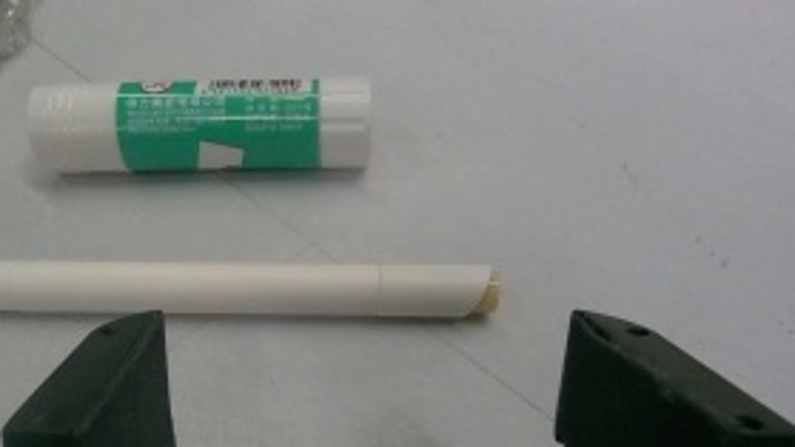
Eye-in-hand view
**Report the longest visible dimension of the glue stick near (186, 126).**
9.6 cm.

**The glue stick near (186, 126) — how wide is it in reality?**
2.4 cm.

**Next, the distance between the glue stick near (186, 126) and the slim white cylindrical marker near (445, 291).**
8.6 cm.

**how far away is the slim white cylindrical marker near (445, 291) from the camera in this shot**
14.9 cm.

**So how far away from us is the glue stick near (186, 126) in this picture?**
17.3 cm.

